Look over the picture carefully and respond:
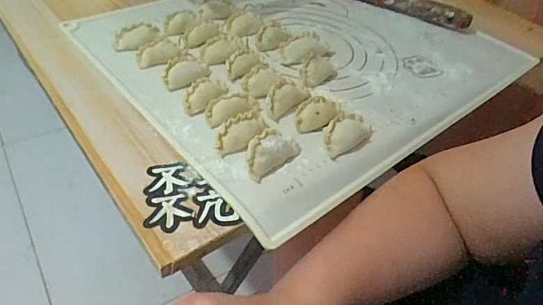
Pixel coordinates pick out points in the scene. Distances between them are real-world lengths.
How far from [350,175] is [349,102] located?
100mm

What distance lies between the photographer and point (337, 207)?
1.196ft

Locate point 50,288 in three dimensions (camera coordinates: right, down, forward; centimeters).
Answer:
(-43.3, 26.6, 81.9)

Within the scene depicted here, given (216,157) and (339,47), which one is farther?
(339,47)

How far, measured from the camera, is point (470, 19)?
605mm

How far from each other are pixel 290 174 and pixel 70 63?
0.909ft

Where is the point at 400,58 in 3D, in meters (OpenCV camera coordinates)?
(0.168, -0.122, 0.543)

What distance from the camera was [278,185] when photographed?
0.357 meters

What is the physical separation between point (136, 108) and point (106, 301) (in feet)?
1.683

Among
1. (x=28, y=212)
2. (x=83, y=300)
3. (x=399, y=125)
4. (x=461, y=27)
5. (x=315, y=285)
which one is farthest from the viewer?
(x=28, y=212)

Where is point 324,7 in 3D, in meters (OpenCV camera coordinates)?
(0.080, -0.218, 0.628)

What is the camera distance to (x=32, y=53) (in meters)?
0.462

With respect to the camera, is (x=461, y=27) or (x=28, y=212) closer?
(x=461, y=27)

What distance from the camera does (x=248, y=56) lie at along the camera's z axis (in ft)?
1.542

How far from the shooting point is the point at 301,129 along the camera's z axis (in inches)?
16.13

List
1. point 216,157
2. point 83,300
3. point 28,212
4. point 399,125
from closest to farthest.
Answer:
1. point 216,157
2. point 399,125
3. point 83,300
4. point 28,212

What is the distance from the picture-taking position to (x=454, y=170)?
0.370 meters

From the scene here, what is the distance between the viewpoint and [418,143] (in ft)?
1.411

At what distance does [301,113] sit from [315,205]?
3.99 inches

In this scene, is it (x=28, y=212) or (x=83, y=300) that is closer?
(x=83, y=300)

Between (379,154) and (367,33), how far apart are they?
0.247 metres

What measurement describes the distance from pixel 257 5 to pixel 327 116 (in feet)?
0.878

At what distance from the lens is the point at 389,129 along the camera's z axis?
16.99 inches
